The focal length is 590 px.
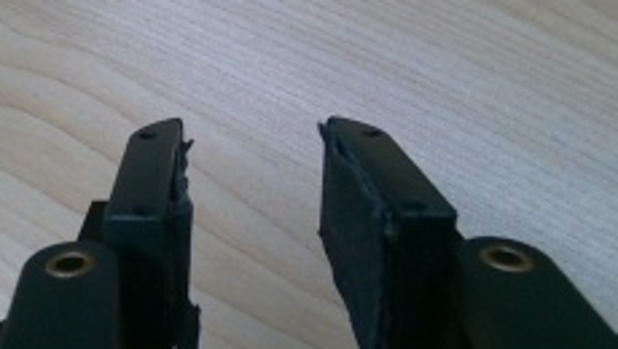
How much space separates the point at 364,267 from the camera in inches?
3.29

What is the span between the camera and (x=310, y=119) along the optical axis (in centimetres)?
16.9

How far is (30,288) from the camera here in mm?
62

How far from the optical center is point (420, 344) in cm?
8.0

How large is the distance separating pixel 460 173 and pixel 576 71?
44mm

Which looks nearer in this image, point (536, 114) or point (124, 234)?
point (124, 234)

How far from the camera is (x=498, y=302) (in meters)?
0.068

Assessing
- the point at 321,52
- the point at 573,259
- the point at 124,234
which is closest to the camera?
the point at 124,234

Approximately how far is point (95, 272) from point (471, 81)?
13.3cm

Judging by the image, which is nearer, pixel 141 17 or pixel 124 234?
pixel 124 234

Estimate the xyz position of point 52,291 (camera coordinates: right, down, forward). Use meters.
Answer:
(-0.028, 0.013, 0.062)

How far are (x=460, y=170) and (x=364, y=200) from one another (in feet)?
0.291

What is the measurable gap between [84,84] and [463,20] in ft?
0.382

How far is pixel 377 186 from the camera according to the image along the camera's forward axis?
0.080 metres

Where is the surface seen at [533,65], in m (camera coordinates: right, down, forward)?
(0.061, -0.031, 0.174)

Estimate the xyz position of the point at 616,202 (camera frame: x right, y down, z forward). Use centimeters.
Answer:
(7.5, 0.6, 16.0)

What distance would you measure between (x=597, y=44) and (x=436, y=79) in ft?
0.147

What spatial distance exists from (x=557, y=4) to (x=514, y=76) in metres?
0.028

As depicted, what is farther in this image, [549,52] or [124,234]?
[549,52]

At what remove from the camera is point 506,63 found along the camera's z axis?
17.4 cm

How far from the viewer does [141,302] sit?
0.242 feet

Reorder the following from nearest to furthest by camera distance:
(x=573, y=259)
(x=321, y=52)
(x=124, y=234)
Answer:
(x=124, y=234) → (x=573, y=259) → (x=321, y=52)

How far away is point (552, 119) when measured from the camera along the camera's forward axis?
6.62 inches
